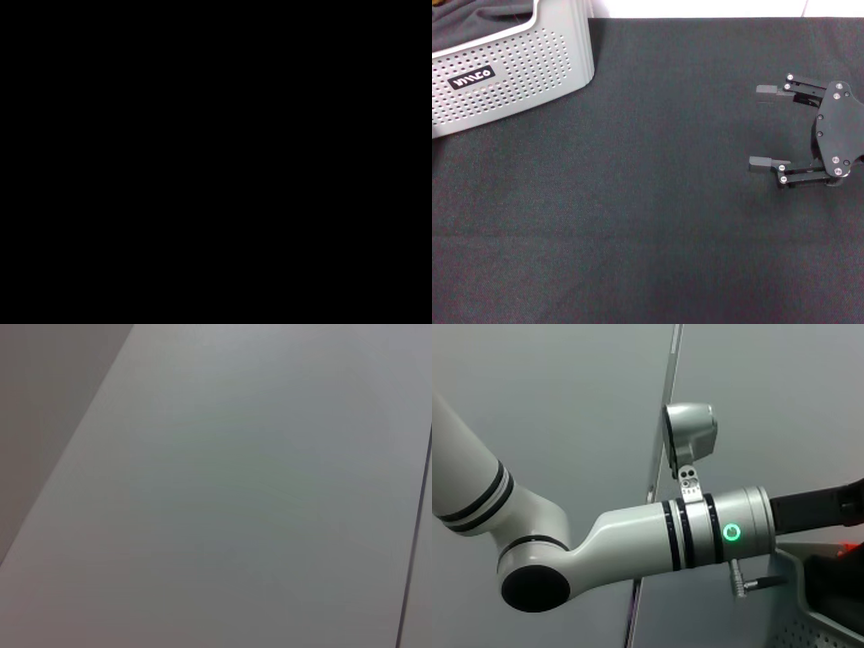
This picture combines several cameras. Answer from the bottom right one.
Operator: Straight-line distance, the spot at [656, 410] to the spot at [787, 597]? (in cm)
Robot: 24.4 cm.
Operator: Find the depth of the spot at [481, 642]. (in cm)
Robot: 77.5 cm.
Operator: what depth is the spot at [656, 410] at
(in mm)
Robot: 757 mm.
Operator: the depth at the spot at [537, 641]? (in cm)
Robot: 78.2 cm.
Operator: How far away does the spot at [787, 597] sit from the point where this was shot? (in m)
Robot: 0.622 m.
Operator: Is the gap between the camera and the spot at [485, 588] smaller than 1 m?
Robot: Yes.
